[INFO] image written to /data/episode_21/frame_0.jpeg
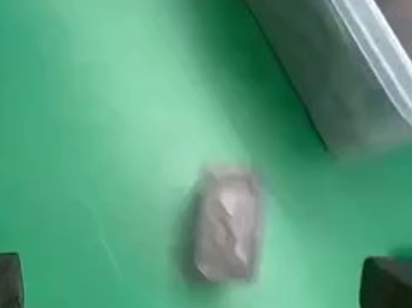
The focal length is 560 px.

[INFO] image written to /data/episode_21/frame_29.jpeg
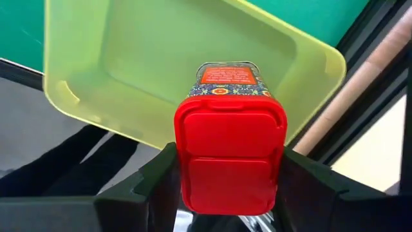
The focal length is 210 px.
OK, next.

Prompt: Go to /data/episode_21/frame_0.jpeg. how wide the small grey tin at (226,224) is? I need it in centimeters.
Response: 3.6 centimeters.

